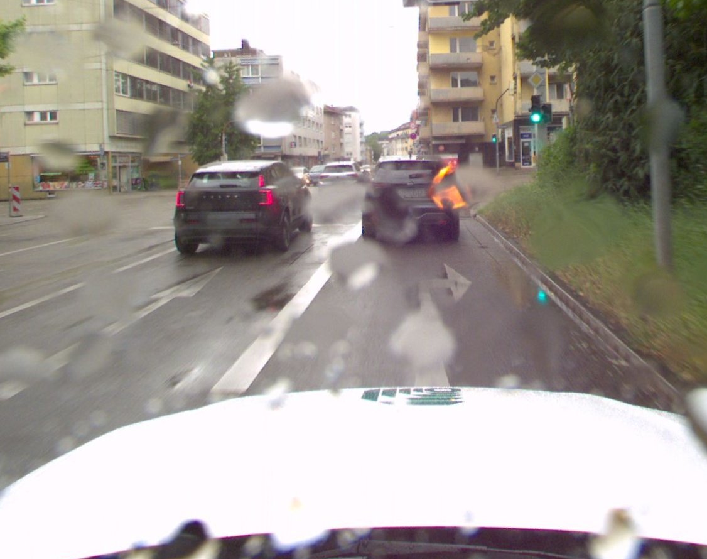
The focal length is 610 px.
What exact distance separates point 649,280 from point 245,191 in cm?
624

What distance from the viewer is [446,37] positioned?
160ft

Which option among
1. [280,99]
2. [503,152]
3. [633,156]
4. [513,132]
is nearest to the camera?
[633,156]

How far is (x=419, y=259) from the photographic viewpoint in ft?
34.6

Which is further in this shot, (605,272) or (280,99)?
(280,99)

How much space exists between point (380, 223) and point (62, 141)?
143 feet

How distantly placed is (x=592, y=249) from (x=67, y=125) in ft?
158

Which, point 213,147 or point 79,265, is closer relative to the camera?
point 79,265

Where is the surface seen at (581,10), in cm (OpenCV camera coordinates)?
(419, -482, 1019)

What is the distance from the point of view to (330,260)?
942 centimetres

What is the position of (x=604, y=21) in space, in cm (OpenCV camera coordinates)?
(370, -371, 817)

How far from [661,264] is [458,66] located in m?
47.9

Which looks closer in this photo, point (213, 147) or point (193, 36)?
point (213, 147)

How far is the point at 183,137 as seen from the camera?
60.9m

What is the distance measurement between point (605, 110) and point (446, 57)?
140ft

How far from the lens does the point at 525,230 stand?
34.8 feet

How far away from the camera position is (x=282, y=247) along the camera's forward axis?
9.97 m

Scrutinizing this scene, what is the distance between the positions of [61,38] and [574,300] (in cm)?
4954

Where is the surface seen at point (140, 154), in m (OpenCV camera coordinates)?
(-18.20, -10.81, 52.95)

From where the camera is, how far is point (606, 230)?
6529 mm

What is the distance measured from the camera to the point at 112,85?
46.4 metres

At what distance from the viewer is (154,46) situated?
175 ft

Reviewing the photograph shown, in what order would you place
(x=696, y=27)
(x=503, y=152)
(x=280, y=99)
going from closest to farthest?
(x=696, y=27), (x=503, y=152), (x=280, y=99)
